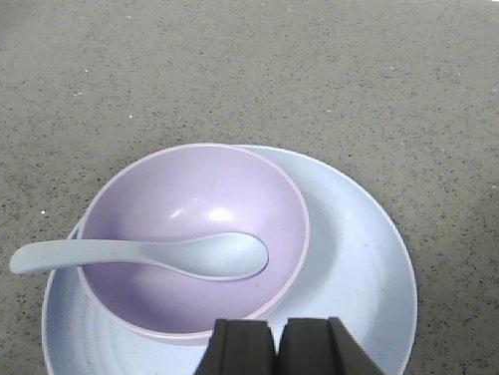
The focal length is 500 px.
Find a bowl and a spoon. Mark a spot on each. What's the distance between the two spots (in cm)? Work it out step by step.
Bowl: pixel (187, 191), depth ≈ 34.0 cm
Spoon: pixel (224, 256), depth ≈ 33.4 cm
Gap in the image plane ≈ 5.1 cm
Depth gap = 34.0 - 33.4 = 0.6 cm
Total distance = √(gap in the image plane² + depth gap²) = √(5.1² + 0.6²) = 5.1 cm
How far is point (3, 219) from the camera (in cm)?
36.7
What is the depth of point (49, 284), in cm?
30.5
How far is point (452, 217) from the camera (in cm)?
36.0
